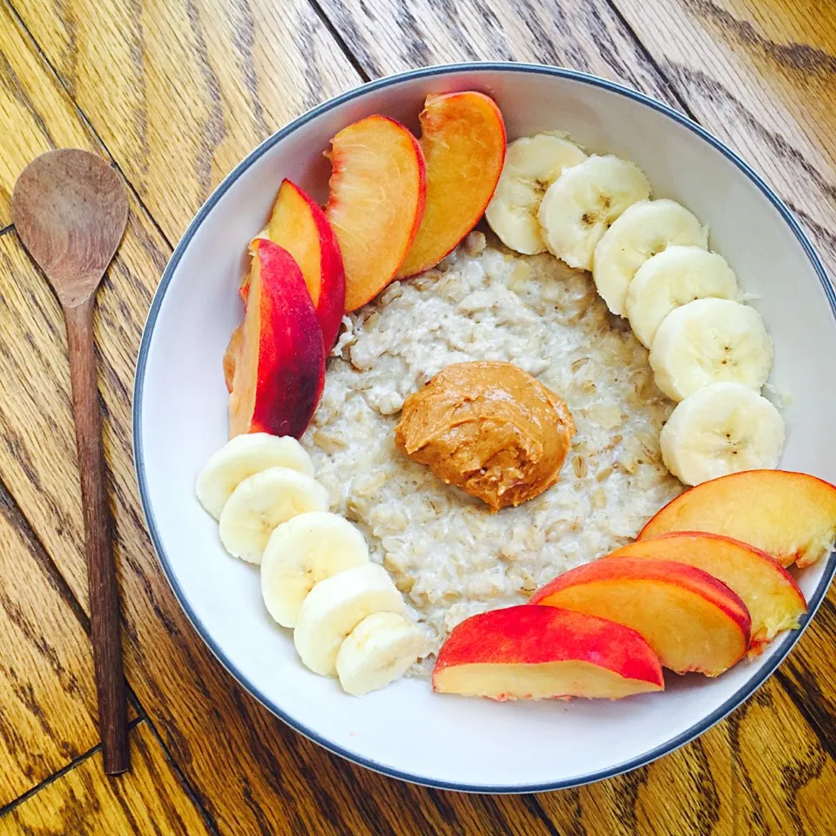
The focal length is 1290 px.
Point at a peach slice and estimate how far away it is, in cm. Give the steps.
Pixel: (544, 657)
Edge pixels: (438, 655), (657, 660)
Apparent size = √((657 − 438)² + (660 − 655)²) = 219 px
True size ≈ 5.3 cm
Depth = focal length × true size ÷ apparent size = 1290 × 5.3 ÷ 219 = 31.2 cm
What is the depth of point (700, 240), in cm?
35.1
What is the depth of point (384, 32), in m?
0.365
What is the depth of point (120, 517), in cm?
35.2
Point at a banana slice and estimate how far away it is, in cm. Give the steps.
Pixel: (721, 434)
Edge pixels: (662, 448), (783, 419)
Apparent size = √((783 − 662)² + (448 − 419)²) = 124 px
True size ≈ 3.3 cm
Depth = focal length × true size ÷ apparent size = 1290 × 3.3 ÷ 124 = 34.3 cm
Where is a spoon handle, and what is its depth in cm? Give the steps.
Pixel: (99, 542)
Edge pixels: (78, 305), (117, 771)
Apparent size = √((117 − 78)² + (771 − 305)²) = 468 px
True size ≈ 12.5 cm
Depth = focal length × true size ÷ apparent size = 1290 × 12.5 ÷ 468 = 34.5 cm
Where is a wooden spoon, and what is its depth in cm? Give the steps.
Pixel: (77, 266)
Edge pixels: (68, 148), (116, 771)
Apparent size = √((116 − 68)² + (771 − 148)²) = 625 px
True size ≈ 17.1 cm
Depth = focal length × true size ÷ apparent size = 1290 × 17.1 ÷ 625 = 35.3 cm
